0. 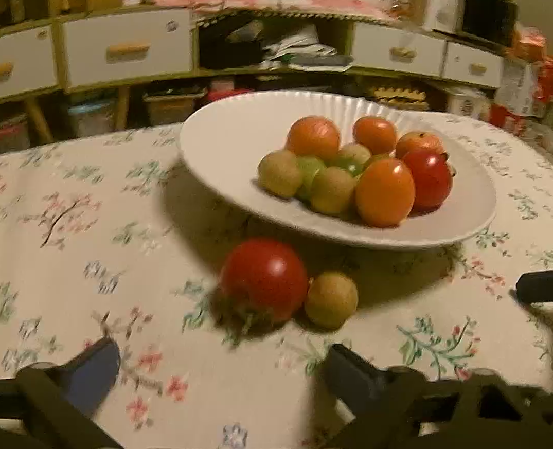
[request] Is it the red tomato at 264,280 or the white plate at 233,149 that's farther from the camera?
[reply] white plate
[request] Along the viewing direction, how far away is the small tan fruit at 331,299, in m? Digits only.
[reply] 0.16
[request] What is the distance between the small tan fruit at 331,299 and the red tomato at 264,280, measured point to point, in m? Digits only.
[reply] 0.03
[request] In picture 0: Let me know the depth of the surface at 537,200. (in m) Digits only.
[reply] 0.31
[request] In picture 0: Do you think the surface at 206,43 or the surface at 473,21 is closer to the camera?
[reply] surface at 206,43
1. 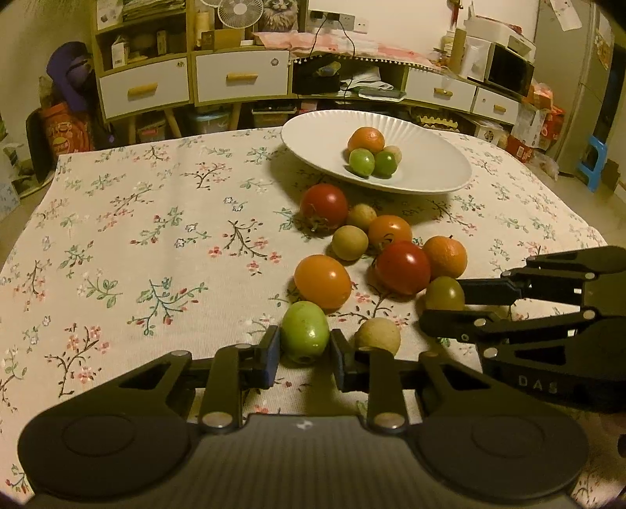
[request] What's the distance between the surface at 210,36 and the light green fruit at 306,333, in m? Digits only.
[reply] 1.14
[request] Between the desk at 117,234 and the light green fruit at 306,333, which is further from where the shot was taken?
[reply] desk
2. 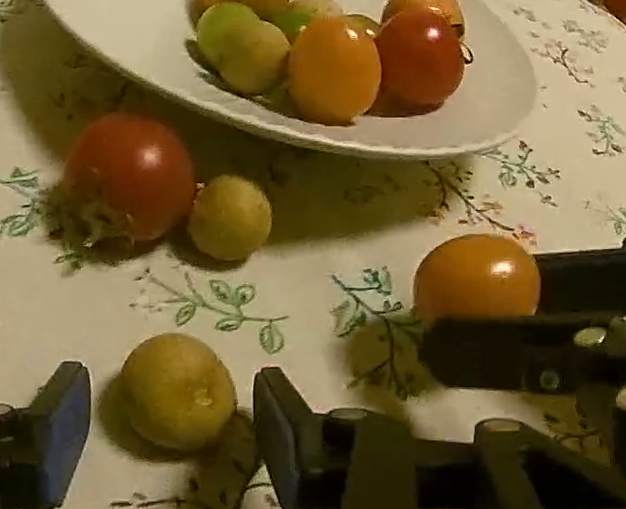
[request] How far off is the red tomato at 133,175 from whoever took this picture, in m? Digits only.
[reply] 0.18
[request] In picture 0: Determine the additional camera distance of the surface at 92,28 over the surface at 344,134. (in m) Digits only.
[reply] 0.55
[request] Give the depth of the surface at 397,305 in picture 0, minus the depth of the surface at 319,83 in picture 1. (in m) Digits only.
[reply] -0.83
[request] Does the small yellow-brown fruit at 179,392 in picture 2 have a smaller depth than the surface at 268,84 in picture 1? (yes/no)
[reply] yes
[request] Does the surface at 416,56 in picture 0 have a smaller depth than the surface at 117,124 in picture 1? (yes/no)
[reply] no
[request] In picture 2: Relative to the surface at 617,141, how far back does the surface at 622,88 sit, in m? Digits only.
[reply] 0.06
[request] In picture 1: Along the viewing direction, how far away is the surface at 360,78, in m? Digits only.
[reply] 1.07
